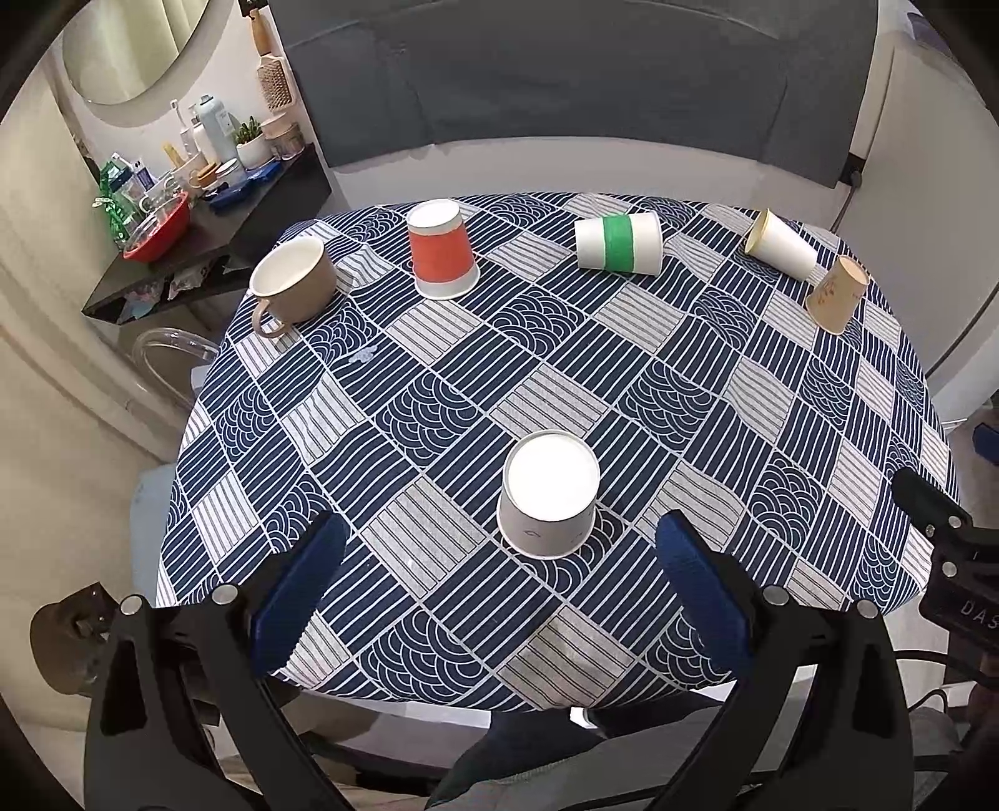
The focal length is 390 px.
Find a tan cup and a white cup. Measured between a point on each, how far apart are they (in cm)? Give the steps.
Tan cup: at (293, 282), depth ≈ 34.3 cm
White cup: at (546, 511), depth ≈ 19.6 cm
Difference across the image ≈ 29.9 cm
Depth difference = 34.3 - 19.6 = 14.7 cm
Straight-line distance = sqrt(difference across the image^2 + depth difference^2) = sqrt(29.9^2 + 14.7^2) = 33.3 cm
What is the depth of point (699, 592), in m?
0.081
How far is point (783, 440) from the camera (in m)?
0.285
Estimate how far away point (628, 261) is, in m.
0.364
